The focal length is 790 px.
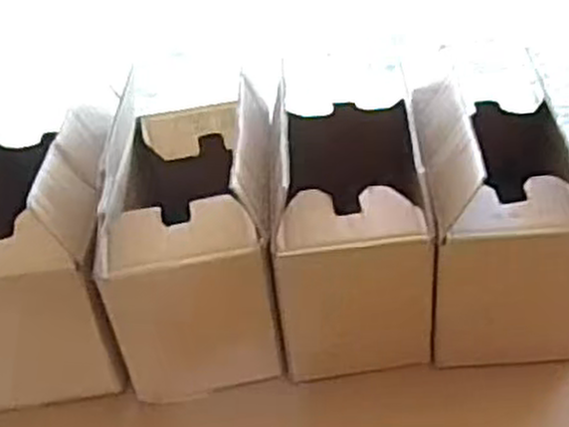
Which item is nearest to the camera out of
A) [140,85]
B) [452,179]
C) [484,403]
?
[452,179]

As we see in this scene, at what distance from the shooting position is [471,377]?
27.71 inches

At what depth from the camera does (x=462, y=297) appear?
0.696 m

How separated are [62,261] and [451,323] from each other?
1.101 feet

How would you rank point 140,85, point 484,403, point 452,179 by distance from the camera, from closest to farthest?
point 452,179, point 484,403, point 140,85

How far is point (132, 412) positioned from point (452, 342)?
288 millimetres

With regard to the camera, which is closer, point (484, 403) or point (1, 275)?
point (1, 275)

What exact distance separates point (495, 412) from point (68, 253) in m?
0.387

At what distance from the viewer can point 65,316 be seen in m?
0.660

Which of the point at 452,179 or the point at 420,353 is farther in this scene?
the point at 420,353

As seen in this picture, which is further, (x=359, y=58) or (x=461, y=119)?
(x=359, y=58)

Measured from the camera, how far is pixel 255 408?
0.724 metres

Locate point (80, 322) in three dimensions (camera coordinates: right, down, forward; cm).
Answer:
(-16.7, 9.0, 66.5)

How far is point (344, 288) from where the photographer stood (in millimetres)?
724

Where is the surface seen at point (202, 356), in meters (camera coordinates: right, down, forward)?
(-0.073, 0.128, 0.717)

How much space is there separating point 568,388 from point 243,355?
29.0cm

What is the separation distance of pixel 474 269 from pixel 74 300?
1.111ft

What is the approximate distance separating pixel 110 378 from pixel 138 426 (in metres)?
0.048

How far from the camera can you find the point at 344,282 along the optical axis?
0.723m

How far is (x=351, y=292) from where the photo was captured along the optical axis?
72.4cm

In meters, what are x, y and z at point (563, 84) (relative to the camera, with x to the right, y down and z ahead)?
(0.909, -0.423, 2.519)

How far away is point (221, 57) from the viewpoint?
2.774 meters

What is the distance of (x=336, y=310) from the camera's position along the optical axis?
0.726 meters
